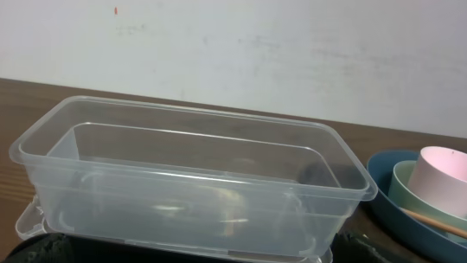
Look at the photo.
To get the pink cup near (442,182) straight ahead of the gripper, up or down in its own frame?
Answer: down
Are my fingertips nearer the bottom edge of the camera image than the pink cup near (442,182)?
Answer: yes
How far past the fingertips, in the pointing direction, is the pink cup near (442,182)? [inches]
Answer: 7.3
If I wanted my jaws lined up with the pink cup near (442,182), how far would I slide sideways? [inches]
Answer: 10.4 right
